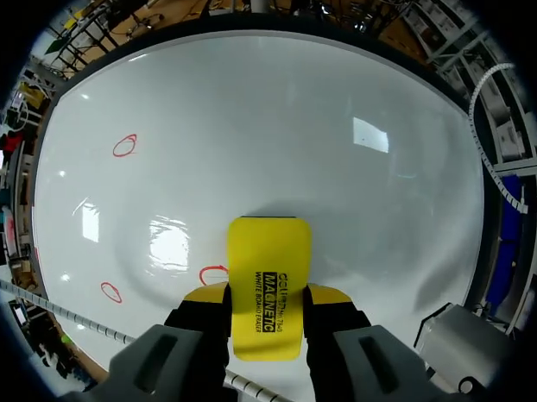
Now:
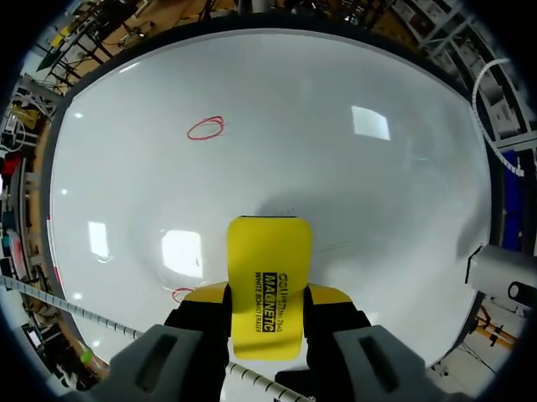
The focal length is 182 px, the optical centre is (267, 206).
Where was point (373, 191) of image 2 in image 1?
hidden
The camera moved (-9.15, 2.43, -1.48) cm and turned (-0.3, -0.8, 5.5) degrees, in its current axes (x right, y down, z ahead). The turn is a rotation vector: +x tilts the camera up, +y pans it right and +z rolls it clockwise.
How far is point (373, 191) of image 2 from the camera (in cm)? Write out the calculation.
Same point in image 1: hidden, so can't triangulate
Depth by eye ≈ 14.8 cm
